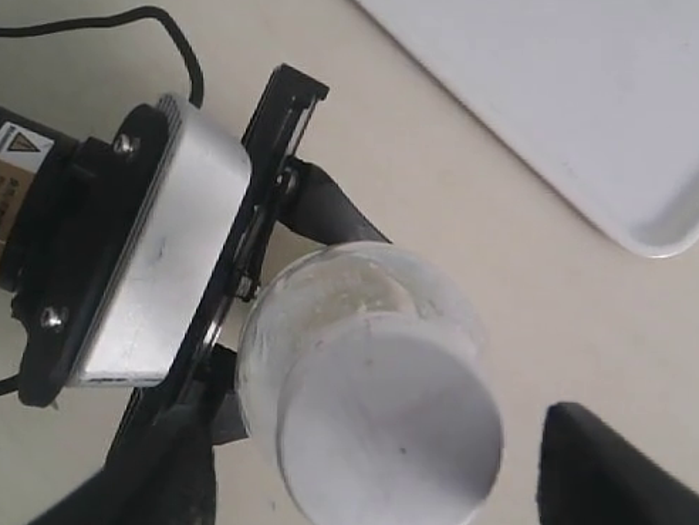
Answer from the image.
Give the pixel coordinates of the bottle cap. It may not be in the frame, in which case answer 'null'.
x=388, y=438
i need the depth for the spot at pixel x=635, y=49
~14.8 inches
